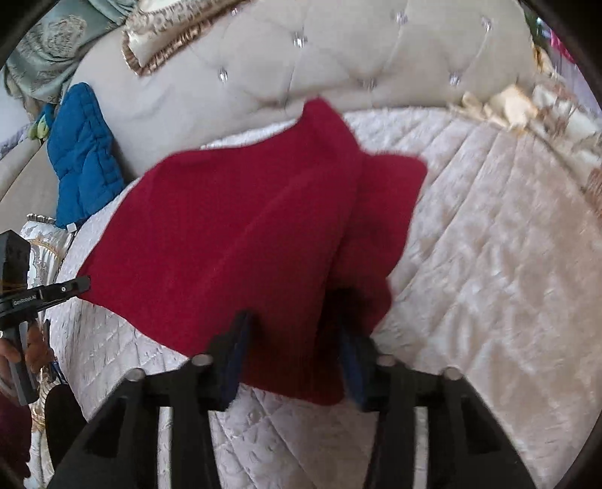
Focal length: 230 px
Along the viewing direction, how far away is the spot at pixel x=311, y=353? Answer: 0.115 m
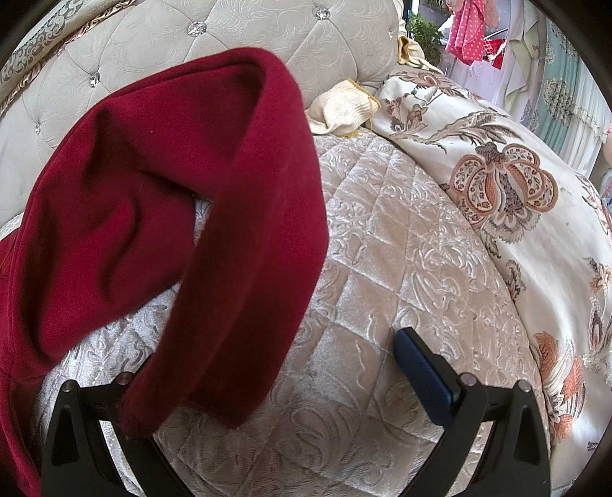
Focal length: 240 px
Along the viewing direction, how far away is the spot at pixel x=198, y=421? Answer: 0.079 m
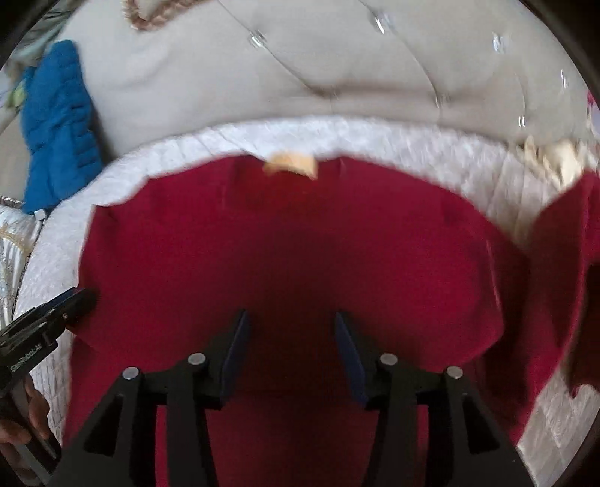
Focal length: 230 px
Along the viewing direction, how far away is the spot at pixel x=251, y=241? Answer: 0.160 m
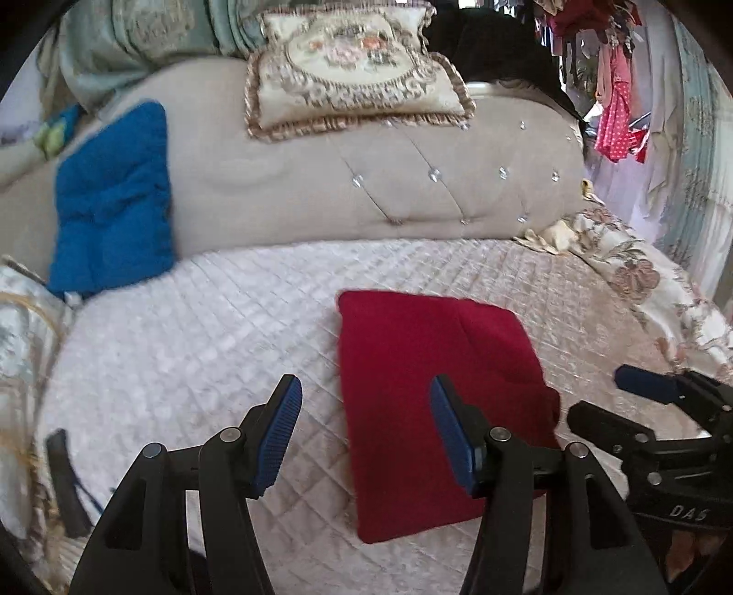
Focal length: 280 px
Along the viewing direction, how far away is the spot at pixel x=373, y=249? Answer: 0.551 m
